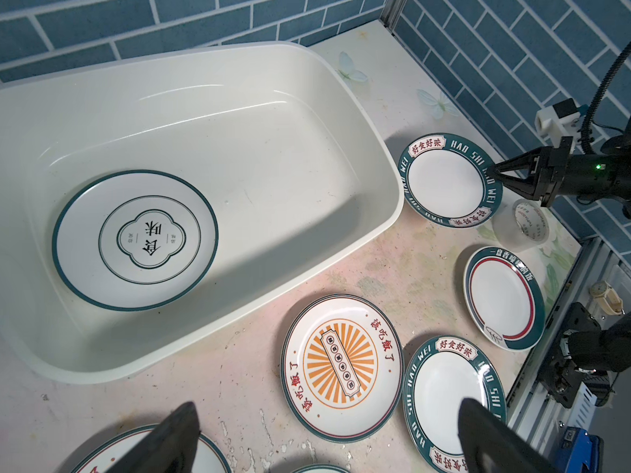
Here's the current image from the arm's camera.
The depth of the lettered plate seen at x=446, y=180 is 47 centimeters.
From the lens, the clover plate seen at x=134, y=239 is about 35 centimeters away.
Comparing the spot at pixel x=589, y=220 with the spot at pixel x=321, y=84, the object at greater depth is the spot at pixel x=589, y=220.
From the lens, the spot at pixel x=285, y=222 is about 42 centimeters away.
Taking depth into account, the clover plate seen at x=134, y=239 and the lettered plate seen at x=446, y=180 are 49 centimeters apart.
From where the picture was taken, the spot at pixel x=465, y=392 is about 39 centimeters away.
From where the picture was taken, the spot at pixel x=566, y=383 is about 43 centimeters away.
